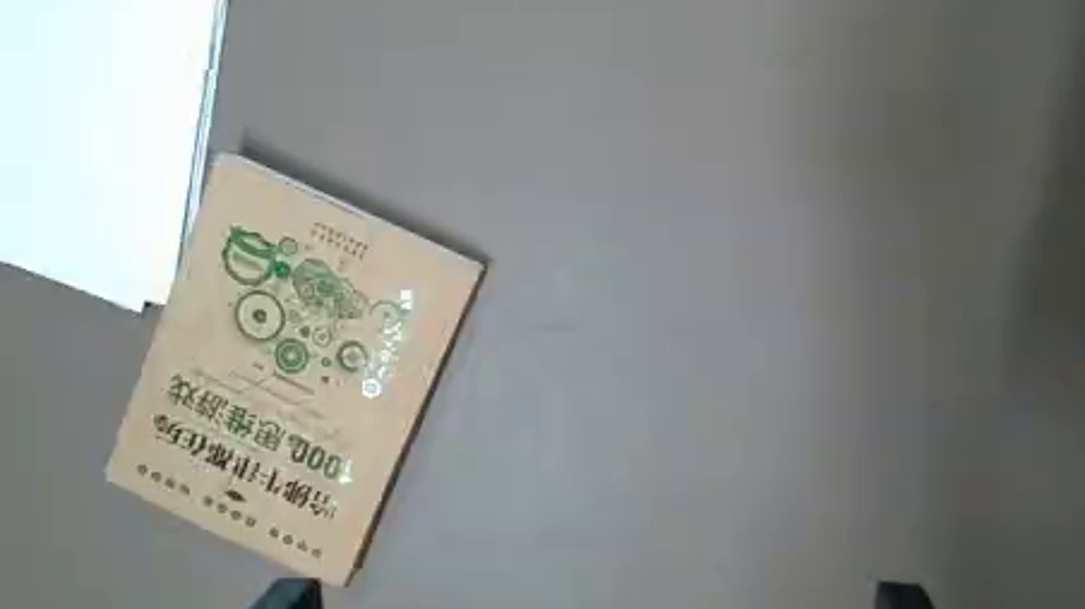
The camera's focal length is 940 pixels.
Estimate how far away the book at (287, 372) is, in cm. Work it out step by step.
Actual size ≈ 17.0 cm
Edge pixels: (161, 319), (413, 425)
Size in pixels = √((413 - 161)² + (425 - 319)²) = 273 px
Distance from the camera = focal length · actual size / size in pixels = 940 · 17.0 / 273 = 58.5 cm
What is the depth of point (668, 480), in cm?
58.8
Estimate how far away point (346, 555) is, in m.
0.596
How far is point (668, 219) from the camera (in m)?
0.560
